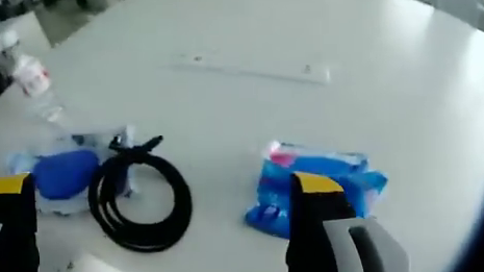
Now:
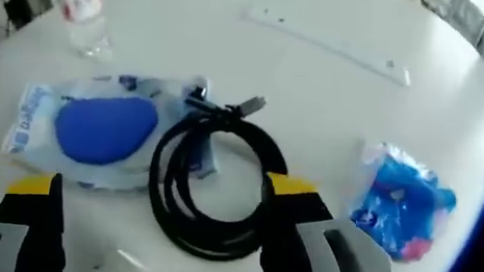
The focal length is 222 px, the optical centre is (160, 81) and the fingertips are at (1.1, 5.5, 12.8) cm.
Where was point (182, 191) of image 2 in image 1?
[113, 208]
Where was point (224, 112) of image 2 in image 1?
[132, 150]
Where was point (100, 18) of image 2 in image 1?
[50, 93]
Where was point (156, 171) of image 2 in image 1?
[95, 196]
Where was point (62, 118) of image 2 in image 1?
[37, 171]
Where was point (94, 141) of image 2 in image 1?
[59, 183]
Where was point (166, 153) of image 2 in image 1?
[100, 184]
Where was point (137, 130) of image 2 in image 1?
[86, 172]
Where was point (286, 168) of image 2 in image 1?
[185, 182]
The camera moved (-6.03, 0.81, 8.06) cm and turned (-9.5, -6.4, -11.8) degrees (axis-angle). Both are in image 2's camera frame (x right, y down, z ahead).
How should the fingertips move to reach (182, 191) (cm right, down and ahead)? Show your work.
In image 1: (113, 208)
Lens distortion: too large to triangulate
Depth ≈ 13.3 cm
Right of the camera ≈ 1.4 cm
Down from the camera ≈ 7.3 cm
From the fingertips = (right, down, depth) - fingertips = (1.4, 7.3, 13.3) - (1.1, 5.5, 12.8) = (0.3, 1.8, 0.5) cm
Between the fingers? maybe
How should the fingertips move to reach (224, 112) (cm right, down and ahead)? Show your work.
In image 1: (132, 150)
Lens distortion: small
Without the rotation = (132, 150) rotated by (9.5, 6.4, 11.8) degrees = (148, 107)
Disparity in x = 148 - 224 = -76 px
Pixels from centre = 148 - 160 = -12 px
Depth = (focal length × move right - pixels from centre × move ahead) / disparity = (222 × (-6.03) - (-12) × 8.06) / (-76) = (-1338.66 - (-96.72)) / (-76) = -1241.94 / (-76) = 16.3 cm
Right of the camera ≈ 4.9 cm
Down from the camera ≈ 2.3 cm
From the fingertips = (right, down, depth) - fingertips = (4.9, 2.3, 16.3) - (1.1, 5.5, 12.8) = (3.8, -3.2, 3.5) cm
Between the fingers? no
